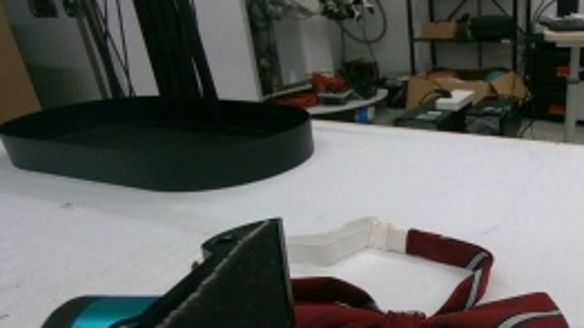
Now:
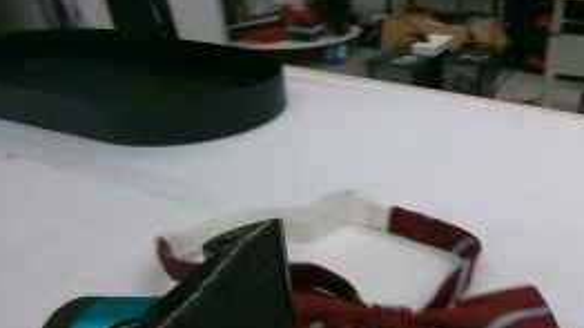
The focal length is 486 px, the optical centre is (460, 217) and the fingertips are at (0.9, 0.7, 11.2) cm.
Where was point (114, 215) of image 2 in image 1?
[156, 249]
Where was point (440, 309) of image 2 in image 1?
[452, 312]
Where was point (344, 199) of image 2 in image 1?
[365, 225]
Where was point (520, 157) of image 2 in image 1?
[534, 183]
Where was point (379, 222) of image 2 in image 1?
[397, 244]
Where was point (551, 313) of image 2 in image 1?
[562, 315]
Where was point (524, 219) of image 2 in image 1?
[538, 237]
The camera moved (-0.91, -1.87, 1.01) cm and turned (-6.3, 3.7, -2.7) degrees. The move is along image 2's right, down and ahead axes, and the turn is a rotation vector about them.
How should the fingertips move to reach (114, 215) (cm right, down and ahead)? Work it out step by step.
Match in image 1: (156, 249)
Lens distortion: small
Corrected for the turn = (156, 249) rotated by (6.3, -3.7, 2.7) degrees = (110, 180)
Disparity in y = 180 - 215 = -35 px
Pixels from centre = 180 - 217 = -37 px
Depth = (focal length * move down - pixels from centre * move ahead) / disparity = (486 * (-1.87) - (-37) * 1.01) / (-35) = (-908.82 - (-37.37)) / (-35) = -871.45 / (-35) = 24.9 cm
Right of the camera ≈ -17.9 cm
Down from the camera ≈ -0.1 cm
Offset = (right, down, depth) - fingertips = (-17.9, -0.1, 24.9) - (0.9, 0.7, 11.2) = (-18.8, -0.8, 13.7) cm
Between the fingers? no
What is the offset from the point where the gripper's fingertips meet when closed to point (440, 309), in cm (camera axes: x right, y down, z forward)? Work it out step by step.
Match in image 1: (452, 312)
Lens distortion: small
Corrected for the turn = (452, 312) rotated by (6.3, -3.7, 2.7) degrees = (418, 256)
Disparity in y = 256 - 309 = -53 px
Pixels from centre = 256 - 217 = 39 px
Depth = (focal length * move down - pixels from centre * move ahead) / disparity = (486 * (-1.87) - 39 * 1.01) / (-53) = (-908.82 - 39.39) / (-53) = -948.21 / (-53) = 17.9 cm
Right of the camera = (x - centre x) * depth / focal length = (440 - 460) * 17.9 / 486 = -0.7 cm
Down from the camera = (y - centre y) * depth / focal length = (309 - 217) * 17.9 / 486 = 3.4 cm
Offset = (right, down, depth) - fingertips = (-0.7, 3.4, 17.9) - (0.9, 0.7, 11.2) = (-1.6, 2.7, 6.7) cm
Between the fingers? no
